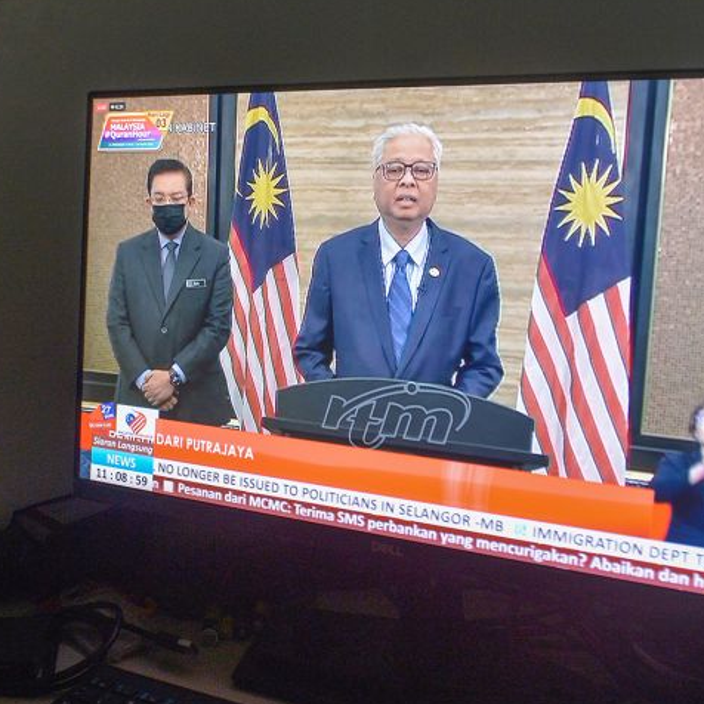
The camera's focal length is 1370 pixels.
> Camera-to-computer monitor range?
894 mm.
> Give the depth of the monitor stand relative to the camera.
900 mm.
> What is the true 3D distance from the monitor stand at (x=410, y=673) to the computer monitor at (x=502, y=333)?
231 mm.
